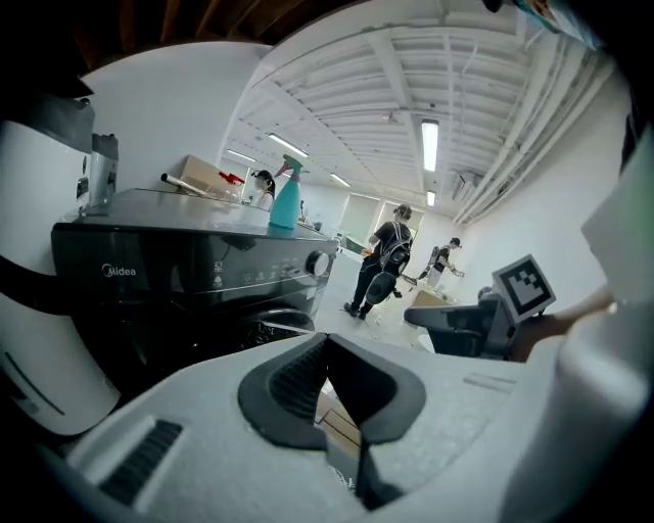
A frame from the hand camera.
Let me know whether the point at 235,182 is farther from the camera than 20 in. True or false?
True.
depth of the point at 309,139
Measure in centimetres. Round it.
~319 cm.
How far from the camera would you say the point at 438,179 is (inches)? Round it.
~111 in.
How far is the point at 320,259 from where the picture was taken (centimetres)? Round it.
~39 cm.
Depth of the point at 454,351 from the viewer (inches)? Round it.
~6 in.
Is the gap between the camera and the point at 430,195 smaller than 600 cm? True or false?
True.
